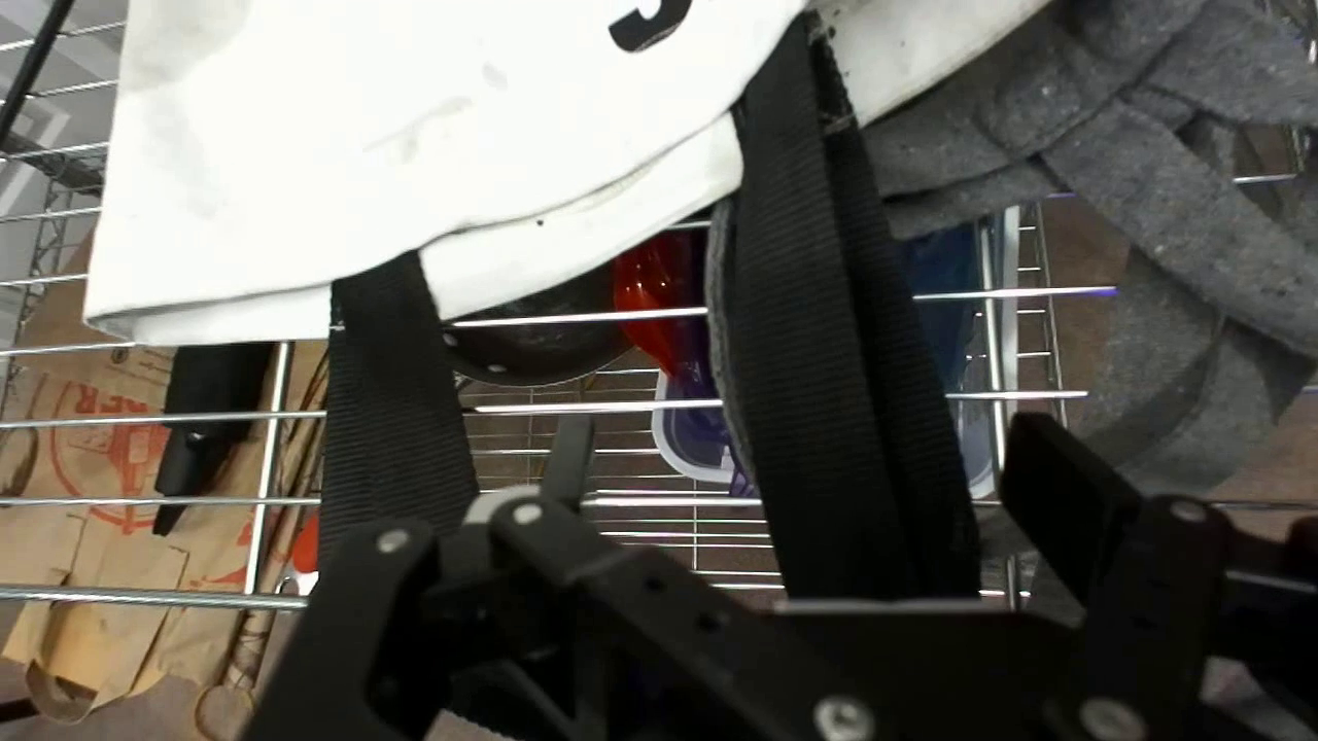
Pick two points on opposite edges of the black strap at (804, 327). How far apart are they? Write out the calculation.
Physical span ≈ 4.5 cm
Edge pixels: (728, 348), (912, 299)
Span in pixels = √((912 - 728)² + (348 - 299)²) = 190 px
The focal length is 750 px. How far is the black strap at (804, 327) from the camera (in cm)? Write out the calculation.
Depth = focal length · physical span / span in pixels = 750 · 4.5 / 190 = 17.8 cm
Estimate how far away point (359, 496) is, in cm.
23.4
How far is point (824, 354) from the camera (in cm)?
17.1
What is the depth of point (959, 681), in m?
0.084
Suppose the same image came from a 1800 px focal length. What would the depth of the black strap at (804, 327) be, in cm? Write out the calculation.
Depth = focal length · physical span / span in pixels = 1800 · 4.5 / 190 = 42.6 cm
